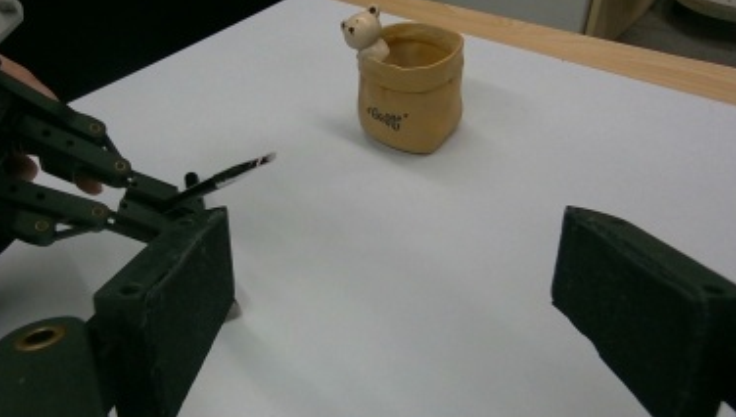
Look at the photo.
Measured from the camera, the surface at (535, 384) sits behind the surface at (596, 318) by 12.6 cm.
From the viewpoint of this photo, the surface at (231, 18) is 109.3 cm away.
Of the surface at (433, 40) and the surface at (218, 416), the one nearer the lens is the surface at (218, 416).
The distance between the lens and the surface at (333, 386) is 22.1 cm.
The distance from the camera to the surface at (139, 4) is 92.6 cm.
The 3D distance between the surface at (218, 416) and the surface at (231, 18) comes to 110.0 cm.
